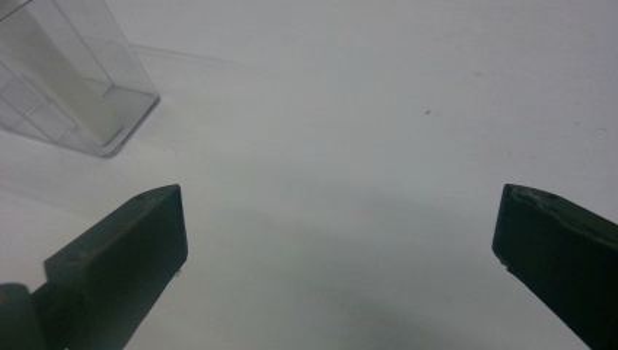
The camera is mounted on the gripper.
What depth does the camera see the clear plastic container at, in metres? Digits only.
0.159

